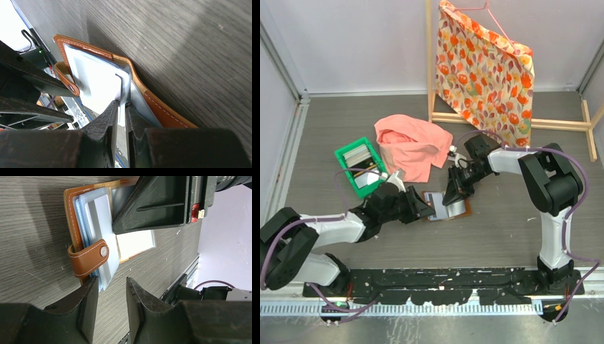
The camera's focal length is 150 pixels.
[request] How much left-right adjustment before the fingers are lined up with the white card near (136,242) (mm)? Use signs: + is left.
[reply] -34
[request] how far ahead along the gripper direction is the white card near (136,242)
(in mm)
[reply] 72
